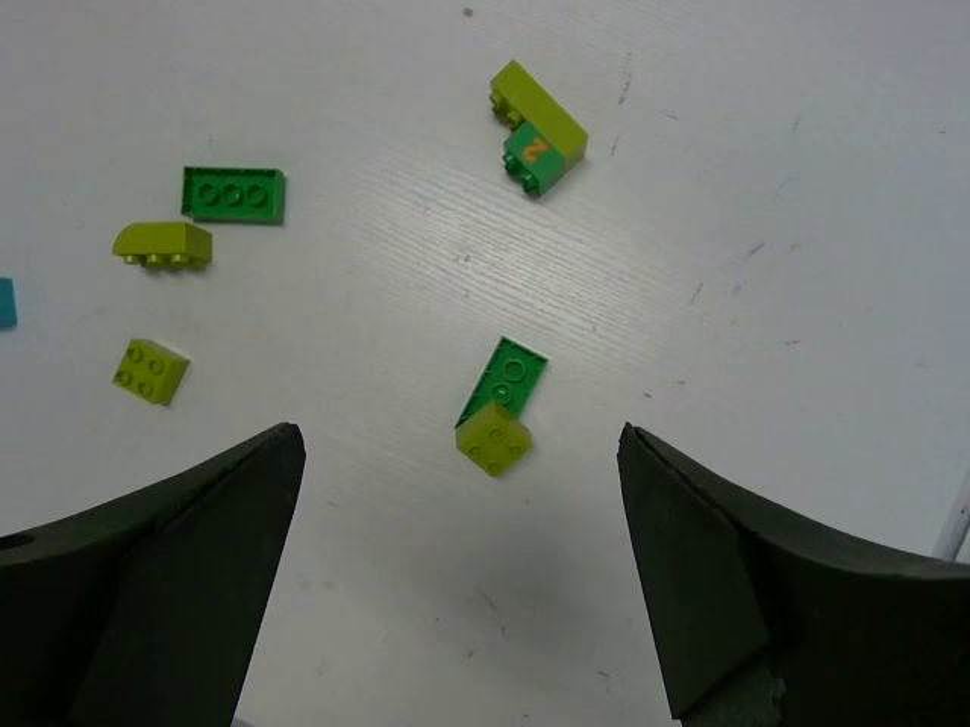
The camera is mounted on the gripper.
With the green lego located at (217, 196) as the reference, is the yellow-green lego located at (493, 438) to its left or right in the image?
Right.
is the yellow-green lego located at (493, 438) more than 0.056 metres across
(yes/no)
No.
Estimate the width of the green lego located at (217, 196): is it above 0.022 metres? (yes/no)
Yes.
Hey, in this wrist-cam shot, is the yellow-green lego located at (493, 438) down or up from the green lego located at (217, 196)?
Down.
